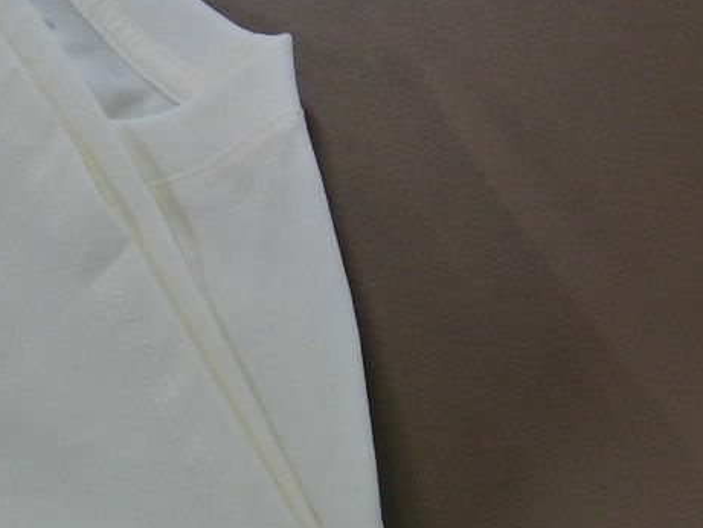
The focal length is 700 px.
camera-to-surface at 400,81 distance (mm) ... 208
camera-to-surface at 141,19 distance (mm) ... 215
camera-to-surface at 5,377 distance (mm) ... 211
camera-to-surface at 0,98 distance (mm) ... 219
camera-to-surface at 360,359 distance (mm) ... 185
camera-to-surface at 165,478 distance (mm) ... 196
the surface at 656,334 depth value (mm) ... 198
